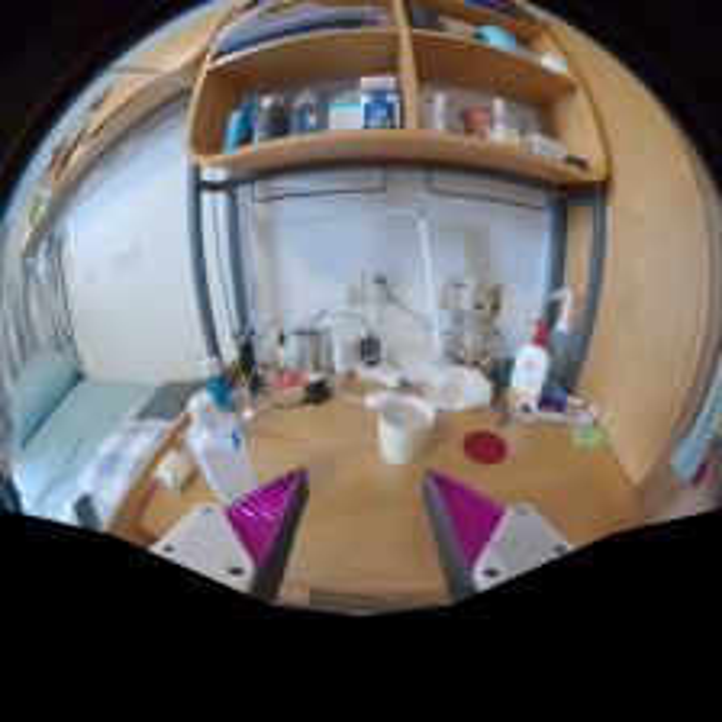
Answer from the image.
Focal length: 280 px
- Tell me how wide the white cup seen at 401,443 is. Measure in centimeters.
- 7.7 centimeters
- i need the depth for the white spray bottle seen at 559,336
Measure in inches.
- 20.5 inches
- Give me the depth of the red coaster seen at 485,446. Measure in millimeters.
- 452 millimeters
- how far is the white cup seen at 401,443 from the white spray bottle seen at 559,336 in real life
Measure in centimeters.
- 44.0 centimeters
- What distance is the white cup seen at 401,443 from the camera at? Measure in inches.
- 15.9 inches
